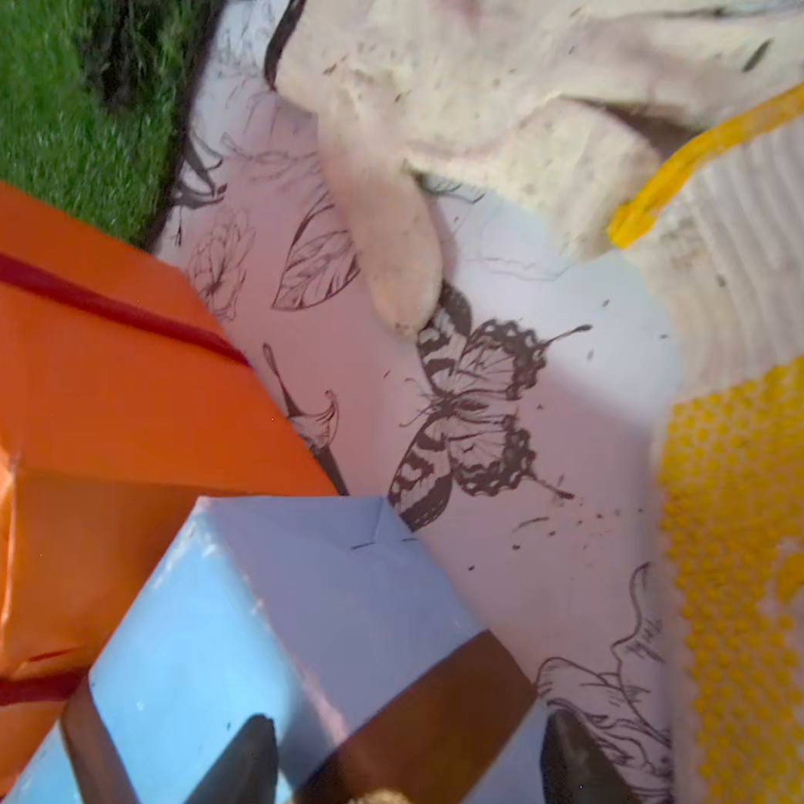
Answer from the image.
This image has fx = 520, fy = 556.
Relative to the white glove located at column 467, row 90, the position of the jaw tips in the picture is lower.
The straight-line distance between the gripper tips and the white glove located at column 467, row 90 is 19.0 centimetres.
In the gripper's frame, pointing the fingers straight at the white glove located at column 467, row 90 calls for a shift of 2.0 centimetres to the right and 11.2 centimetres up.
